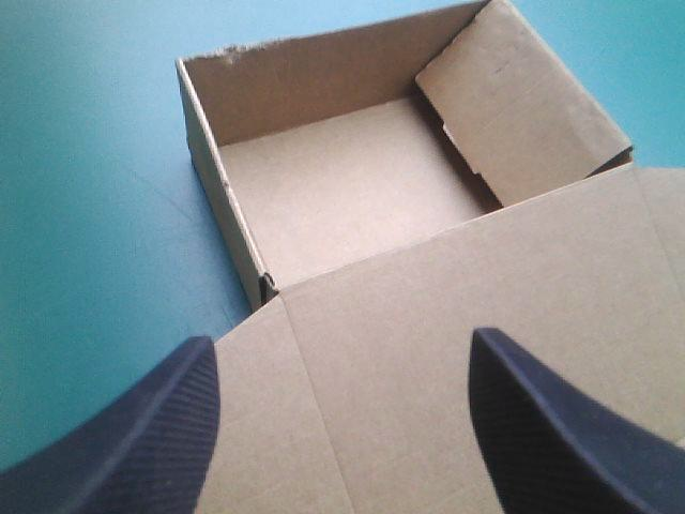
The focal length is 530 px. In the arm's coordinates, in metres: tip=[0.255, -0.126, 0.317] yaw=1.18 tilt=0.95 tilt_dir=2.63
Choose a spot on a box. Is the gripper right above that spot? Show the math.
Box: at (348, 145)
Where the gripper would land: (282, 500)
Error right in the image ≈ 0.049 m
Error up in the image ≈ 0.284 m
Image right, in the arm's axes = (cos(yaw), sin(yaw)) = (cos(1.18), sin(1.18)) = (0.381, 0.925)
Image up, in the arm's axes = (-sin(yaw), cos(yaw)) = (-0.925, 0.381)
Move = error right * image right + error up * image up = 0.049 * (0.381, 0.925) + 0.284 * (-0.925, 0.381) = (-0.244, 0.154) m
New position = tip + move = (0.255, -0.126) + (-0.244, 0.154) = (0.011, 0.028) m
Length of the move = sqrt((-0.244)^2 + 0.154^2) = 0.289 m
Lined up (within 0.02 m)? 0.289 >= 0.02, so no
